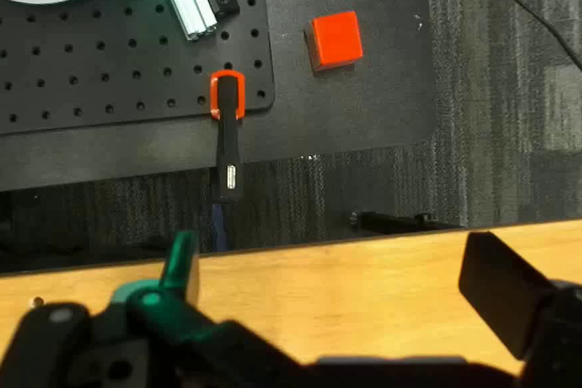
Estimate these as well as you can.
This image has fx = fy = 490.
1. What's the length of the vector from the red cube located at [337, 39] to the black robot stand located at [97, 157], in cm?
22.6 cm
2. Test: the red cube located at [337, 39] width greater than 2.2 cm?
Yes
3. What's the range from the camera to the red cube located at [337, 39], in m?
0.413 m
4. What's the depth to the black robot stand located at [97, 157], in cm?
41.8 cm
